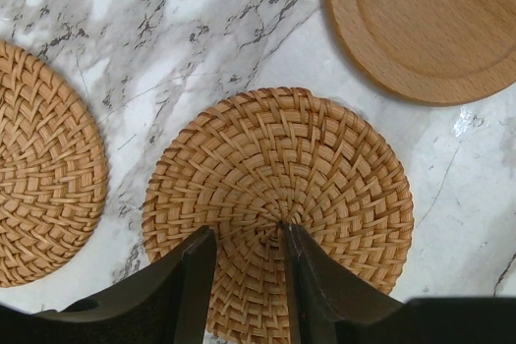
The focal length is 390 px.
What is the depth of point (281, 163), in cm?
14.7
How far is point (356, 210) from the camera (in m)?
0.151
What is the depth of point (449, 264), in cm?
16.2
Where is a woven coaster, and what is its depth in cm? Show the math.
Pixel: (28, 170)
Edge pixels: (28, 53), (28, 281)
Size in pixels = 281 - 53 = 228 px
Actual size ~ 9.0 cm
Depth = focal length * actual size / size in pixels = 390 * 9.0 / 228 = 15.4 cm
